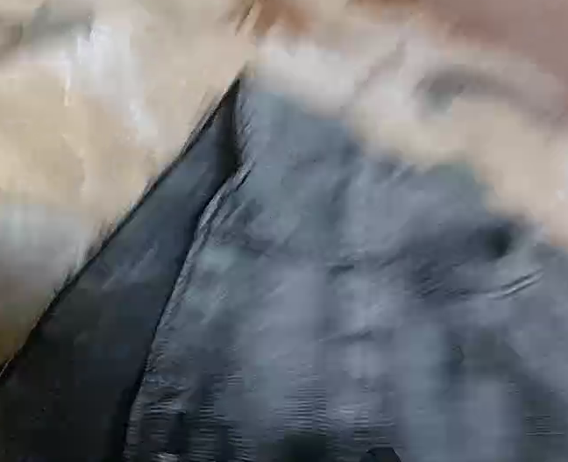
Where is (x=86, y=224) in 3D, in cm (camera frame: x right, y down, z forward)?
(-6.4, -0.3, 16.7)

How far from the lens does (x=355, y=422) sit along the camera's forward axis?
5.40 inches

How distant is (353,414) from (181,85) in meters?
0.162

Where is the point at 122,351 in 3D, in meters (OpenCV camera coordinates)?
(-0.045, 0.033, 0.142)

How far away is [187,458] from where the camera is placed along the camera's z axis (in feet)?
0.406

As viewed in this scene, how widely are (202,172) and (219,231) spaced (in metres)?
0.035

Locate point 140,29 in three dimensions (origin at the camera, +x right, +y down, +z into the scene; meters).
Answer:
(-0.059, -0.091, 0.220)

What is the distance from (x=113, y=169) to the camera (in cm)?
18.2

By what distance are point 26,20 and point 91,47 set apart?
0.097m

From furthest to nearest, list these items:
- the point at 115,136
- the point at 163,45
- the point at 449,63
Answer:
the point at 449,63, the point at 163,45, the point at 115,136

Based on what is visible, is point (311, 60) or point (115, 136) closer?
point (115, 136)

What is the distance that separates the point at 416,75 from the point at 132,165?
0.211 m

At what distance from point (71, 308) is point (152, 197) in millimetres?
56

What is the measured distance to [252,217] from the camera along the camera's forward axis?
18.7cm

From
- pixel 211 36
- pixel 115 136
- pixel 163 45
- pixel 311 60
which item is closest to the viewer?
pixel 115 136

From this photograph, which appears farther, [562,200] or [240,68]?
[562,200]

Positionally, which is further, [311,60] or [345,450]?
[311,60]

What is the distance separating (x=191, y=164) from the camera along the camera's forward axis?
0.674 ft

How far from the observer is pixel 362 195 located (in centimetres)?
21.7

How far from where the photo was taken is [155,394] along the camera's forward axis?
134 millimetres

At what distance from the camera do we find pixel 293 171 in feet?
0.689

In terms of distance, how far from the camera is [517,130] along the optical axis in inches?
13.26

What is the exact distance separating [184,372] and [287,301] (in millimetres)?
41
